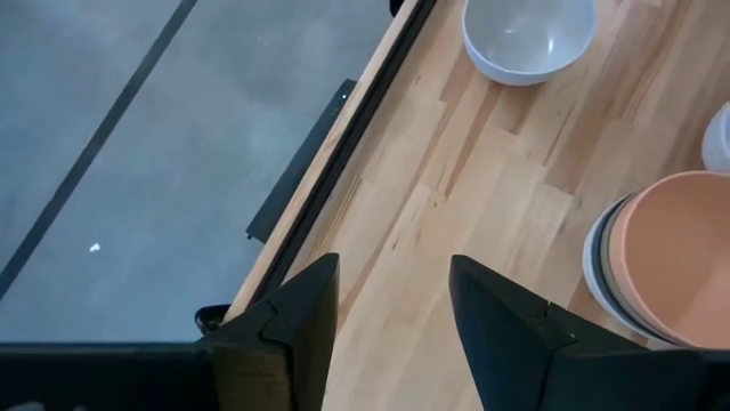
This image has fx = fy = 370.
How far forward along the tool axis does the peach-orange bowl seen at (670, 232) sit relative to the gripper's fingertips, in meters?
about 0.198 meters
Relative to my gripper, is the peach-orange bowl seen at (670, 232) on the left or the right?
right
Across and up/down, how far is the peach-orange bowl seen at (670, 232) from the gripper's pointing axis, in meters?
0.254 meters right and 0.073 meters down
